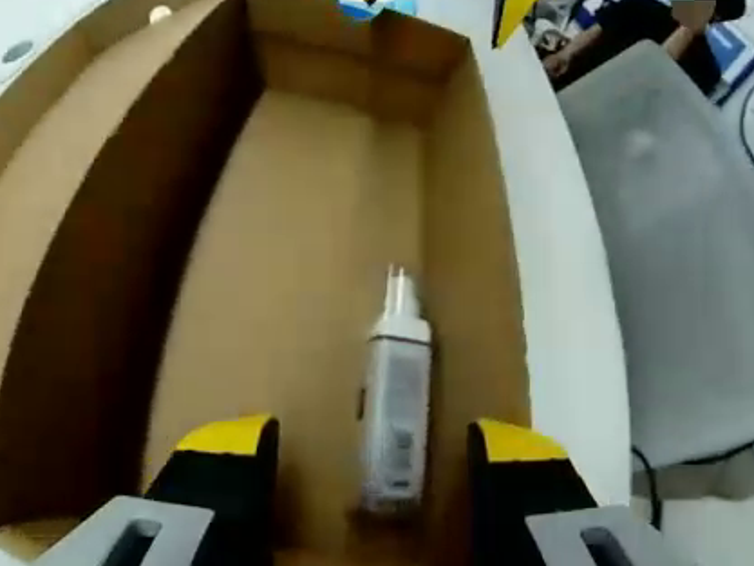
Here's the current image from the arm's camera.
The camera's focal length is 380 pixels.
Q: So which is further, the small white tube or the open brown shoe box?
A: small white tube
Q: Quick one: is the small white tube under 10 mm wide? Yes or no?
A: No
